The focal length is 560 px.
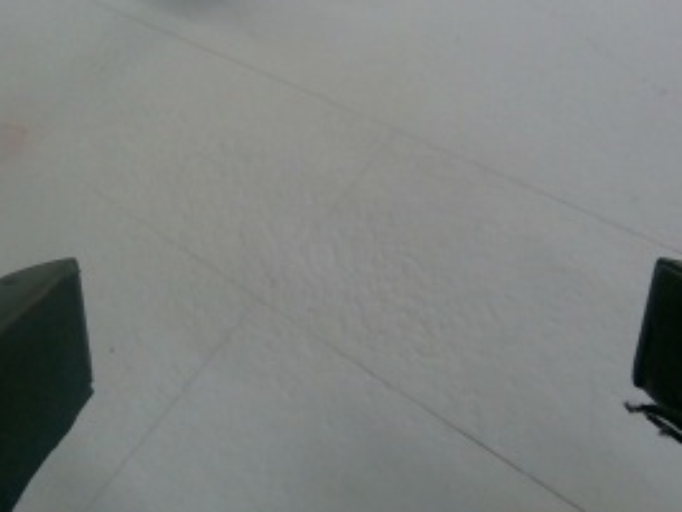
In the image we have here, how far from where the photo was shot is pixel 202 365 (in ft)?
0.620

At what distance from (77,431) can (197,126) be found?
0.447 feet

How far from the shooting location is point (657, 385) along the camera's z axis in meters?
0.087

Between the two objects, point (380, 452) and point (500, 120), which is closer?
point (380, 452)

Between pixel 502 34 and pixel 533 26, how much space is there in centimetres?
1.5

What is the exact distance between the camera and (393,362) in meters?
0.184

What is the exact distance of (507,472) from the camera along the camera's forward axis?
0.165 meters

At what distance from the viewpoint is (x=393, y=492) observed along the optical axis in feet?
0.539

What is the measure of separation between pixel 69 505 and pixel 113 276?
0.267 ft

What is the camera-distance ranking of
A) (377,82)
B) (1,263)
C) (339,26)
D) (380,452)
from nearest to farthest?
(380,452) → (1,263) → (377,82) → (339,26)

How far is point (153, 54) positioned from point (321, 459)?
0.700ft

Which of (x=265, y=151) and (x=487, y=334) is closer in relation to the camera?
(x=487, y=334)

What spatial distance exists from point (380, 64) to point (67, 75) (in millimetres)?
159

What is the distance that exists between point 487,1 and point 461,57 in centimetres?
4.1

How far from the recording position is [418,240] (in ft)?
0.675

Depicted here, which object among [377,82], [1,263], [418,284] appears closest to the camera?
[418,284]

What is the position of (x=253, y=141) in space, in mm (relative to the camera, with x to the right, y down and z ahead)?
(-38, -50, 238)

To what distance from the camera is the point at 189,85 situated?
0.851ft

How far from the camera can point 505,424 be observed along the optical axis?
0.171 meters

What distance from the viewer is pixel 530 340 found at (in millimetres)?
184

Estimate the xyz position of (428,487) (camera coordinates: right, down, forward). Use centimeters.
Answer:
(2.5, 6.8, 16.4)

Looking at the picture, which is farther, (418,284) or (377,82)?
(377,82)

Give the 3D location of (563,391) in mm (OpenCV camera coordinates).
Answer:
(68, 41, 175)
